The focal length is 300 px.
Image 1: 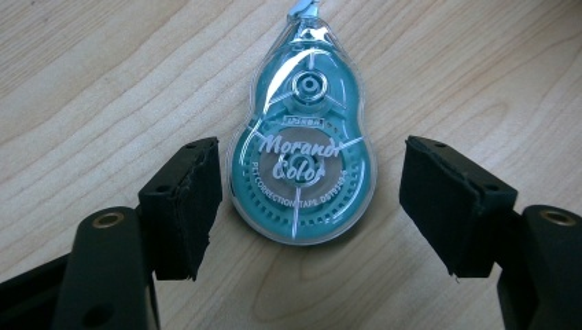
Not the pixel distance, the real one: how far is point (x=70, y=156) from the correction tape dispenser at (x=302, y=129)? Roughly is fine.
Approximately 9 centimetres.
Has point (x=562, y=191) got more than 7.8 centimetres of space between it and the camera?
Yes.
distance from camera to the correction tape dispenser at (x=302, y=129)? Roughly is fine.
Approximately 10 centimetres.
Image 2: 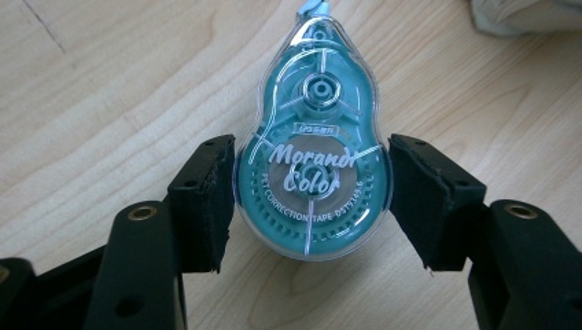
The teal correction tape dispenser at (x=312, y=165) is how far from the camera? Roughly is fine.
Approximately 9 centimetres.
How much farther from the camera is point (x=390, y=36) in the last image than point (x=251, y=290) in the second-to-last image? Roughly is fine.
5 centimetres.
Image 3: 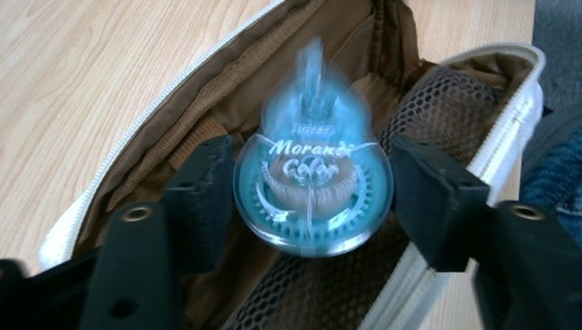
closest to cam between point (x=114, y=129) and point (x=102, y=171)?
Point (x=102, y=171).
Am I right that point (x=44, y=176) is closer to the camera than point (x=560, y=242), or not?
No.
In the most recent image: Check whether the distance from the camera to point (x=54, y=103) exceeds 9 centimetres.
Yes.
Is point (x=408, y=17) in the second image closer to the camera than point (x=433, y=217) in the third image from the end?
No.
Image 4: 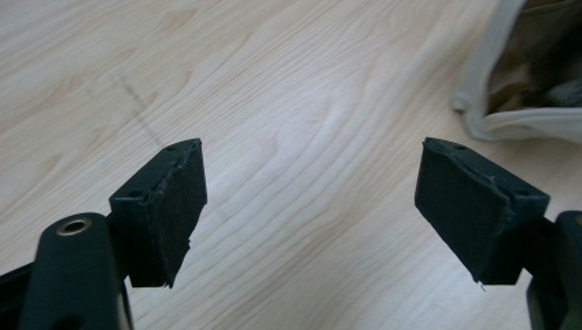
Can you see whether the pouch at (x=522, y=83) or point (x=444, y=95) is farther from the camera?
Point (x=444, y=95).
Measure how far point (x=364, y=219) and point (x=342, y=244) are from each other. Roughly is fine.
Approximately 2 centimetres.
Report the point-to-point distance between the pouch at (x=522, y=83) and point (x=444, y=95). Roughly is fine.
Approximately 5 centimetres.
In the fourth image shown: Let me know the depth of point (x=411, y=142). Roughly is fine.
Approximately 21 centimetres.
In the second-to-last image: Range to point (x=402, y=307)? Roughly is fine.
Approximately 9 centimetres.
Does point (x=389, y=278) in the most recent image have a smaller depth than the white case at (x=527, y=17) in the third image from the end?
No.
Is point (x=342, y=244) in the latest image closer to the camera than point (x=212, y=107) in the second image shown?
No.
